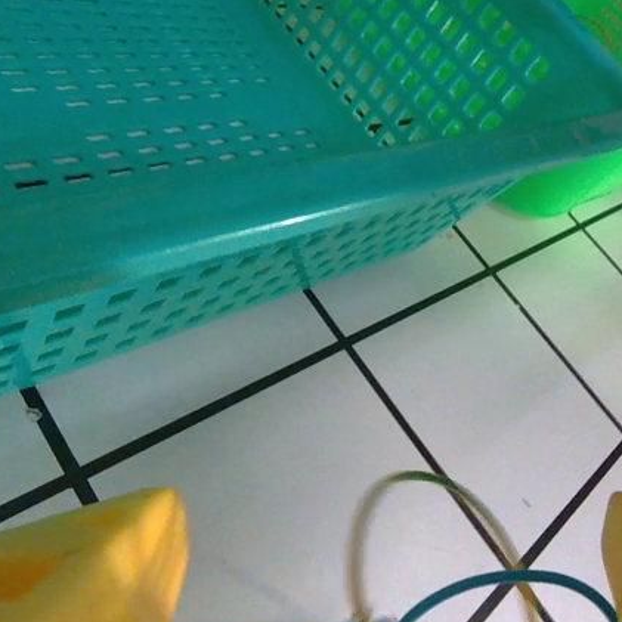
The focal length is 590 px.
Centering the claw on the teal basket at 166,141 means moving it 3.5 inches to the left and 1.1 inches up.
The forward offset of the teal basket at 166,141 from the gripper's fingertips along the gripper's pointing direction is 6.6 inches.
